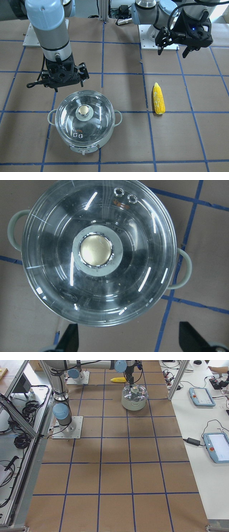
1. Which of the spot at x=29, y=186 and the knob at x=95, y=250 is at the front, depth-wise?
A. the spot at x=29, y=186
B. the knob at x=95, y=250
B
2. If I'm looking through this camera, how far away is the spot at x=98, y=250?
A. 93 cm
B. 43 cm
C. 20 cm
C
3. For this image, determine the depth of the spot at x=22, y=257.
A. 17 cm
B. 25 cm
B
4. Need depth of the spot at x=58, y=304 from the camera.
A. 27 cm
B. 40 cm
C. 59 cm
A
5. At what distance from the camera does the spot at x=65, y=197 appear?
A. 14 cm
B. 27 cm
C. 53 cm
D. 106 cm
B
6. From the viewpoint of this shot, is the spot at x=163, y=272 under 10 cm away?
A. Yes
B. No
B
7. Camera-to-spot at x=133, y=325 range?
A. 41 cm
B. 24 cm
C. 69 cm
D. 119 cm
A
